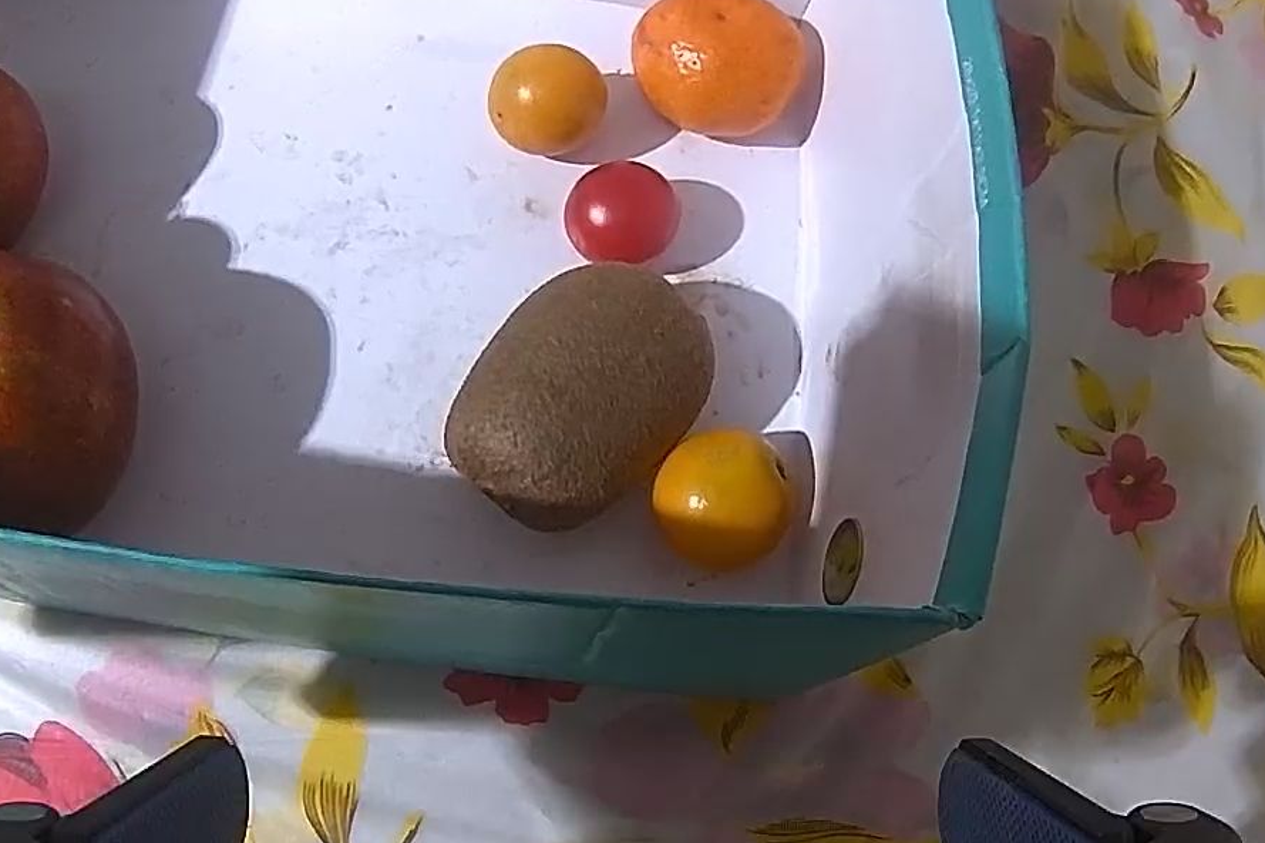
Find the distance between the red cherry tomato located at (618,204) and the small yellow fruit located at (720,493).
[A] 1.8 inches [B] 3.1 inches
[B]
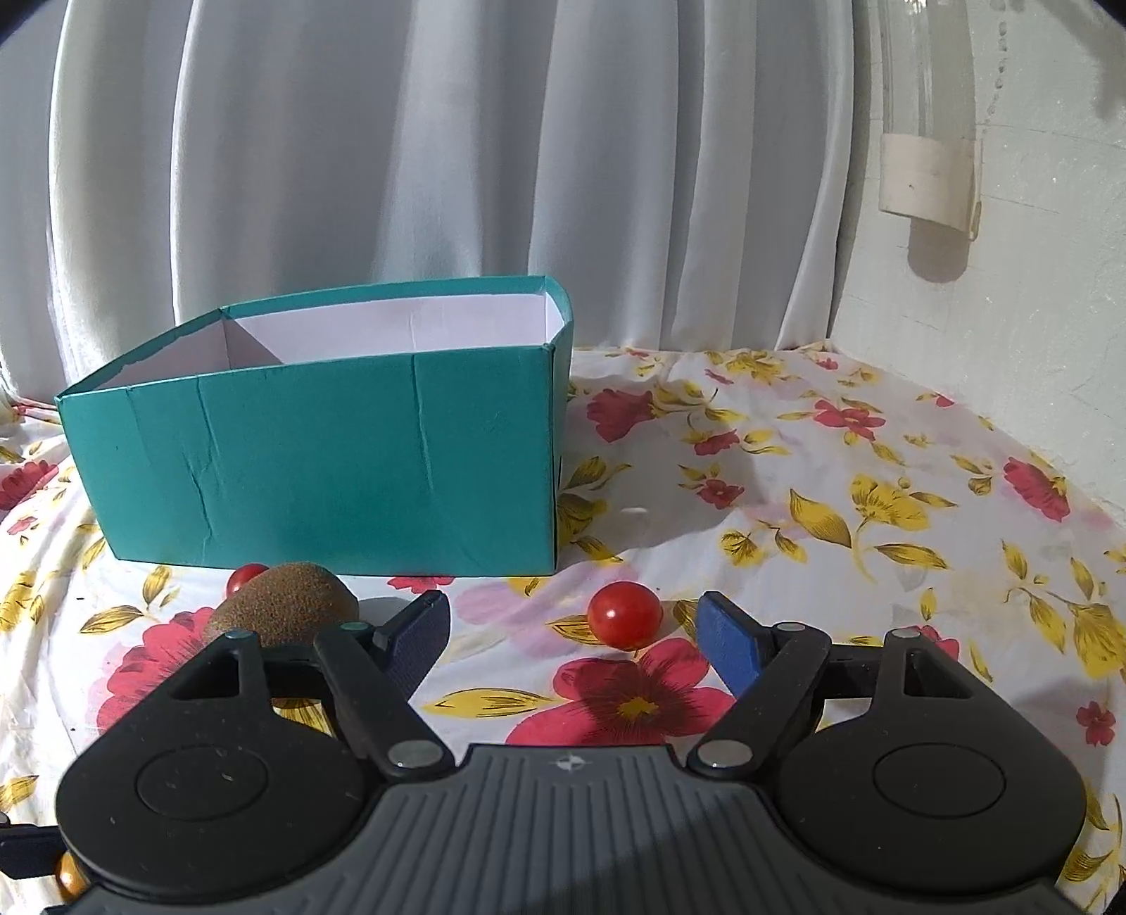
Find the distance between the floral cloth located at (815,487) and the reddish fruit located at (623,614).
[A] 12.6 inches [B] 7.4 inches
[B]
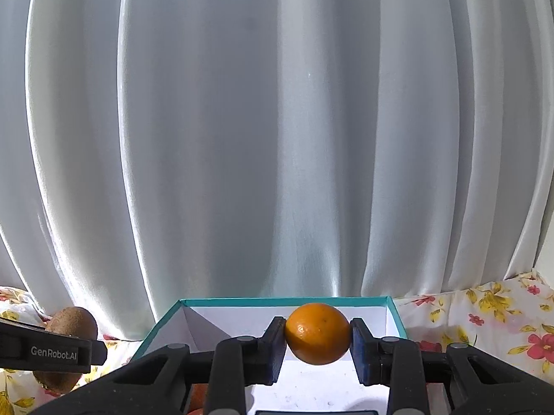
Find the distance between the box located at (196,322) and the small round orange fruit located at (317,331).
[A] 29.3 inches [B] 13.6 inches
[B]
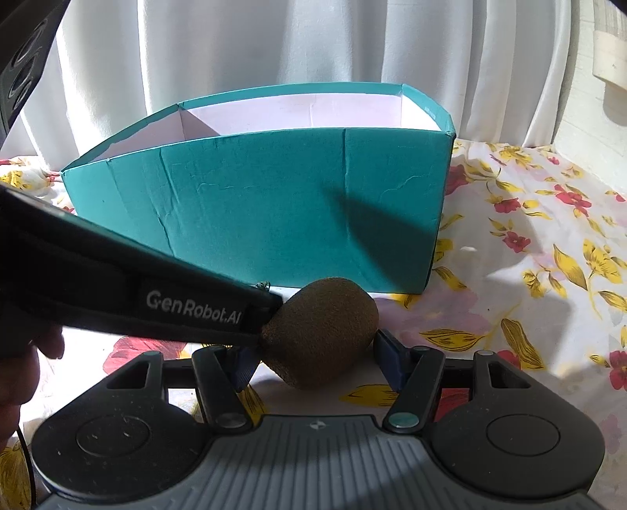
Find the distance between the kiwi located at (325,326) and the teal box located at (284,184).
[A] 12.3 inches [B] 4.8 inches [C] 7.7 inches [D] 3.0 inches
[D]
